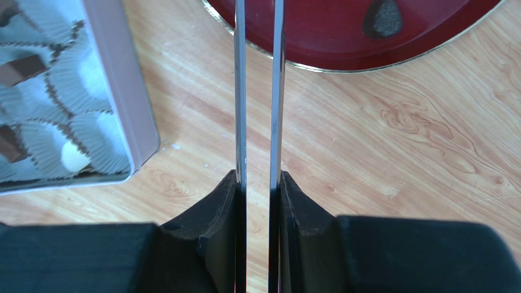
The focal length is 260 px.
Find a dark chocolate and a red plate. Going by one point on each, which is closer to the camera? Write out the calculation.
Dark chocolate: pixel (382, 25), depth ≈ 21.3 cm
Red plate: pixel (330, 46), depth ≈ 23.6 cm
Comparison: 21.3 < 23.6
Closer to the camera: dark chocolate
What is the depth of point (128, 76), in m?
0.227
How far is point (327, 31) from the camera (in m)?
0.231
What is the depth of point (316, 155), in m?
0.280
